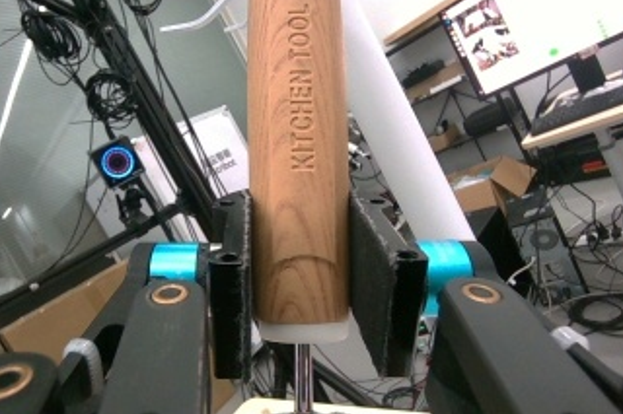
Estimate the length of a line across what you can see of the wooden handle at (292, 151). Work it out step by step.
Real span ≈ 2.4 cm
Opposite edges: (250, 153), (345, 150)
Span in pixels = sqrt((345 - 250)^2 + (153 - 150)^2) = 95 px
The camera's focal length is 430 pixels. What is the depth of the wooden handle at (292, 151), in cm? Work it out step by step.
Depth = focal length * real span / span in pixels = 430 * 2.4 / 95 = 10.9 cm
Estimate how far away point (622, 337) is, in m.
1.261
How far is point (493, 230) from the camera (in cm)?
159.3
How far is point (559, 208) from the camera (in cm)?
216.6
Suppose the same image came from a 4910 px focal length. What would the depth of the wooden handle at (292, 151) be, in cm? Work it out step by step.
Depth = focal length * real span / span in pixels = 4910 * 2.4 / 95 = 124.0 cm
